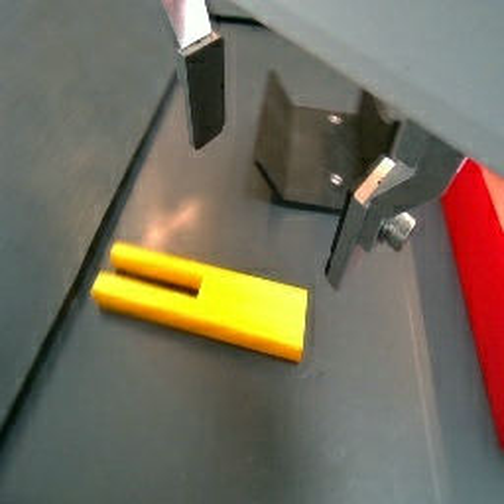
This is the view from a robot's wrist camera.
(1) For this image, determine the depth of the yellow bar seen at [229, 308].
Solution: 21 cm
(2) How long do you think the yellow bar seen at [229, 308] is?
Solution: 15 cm
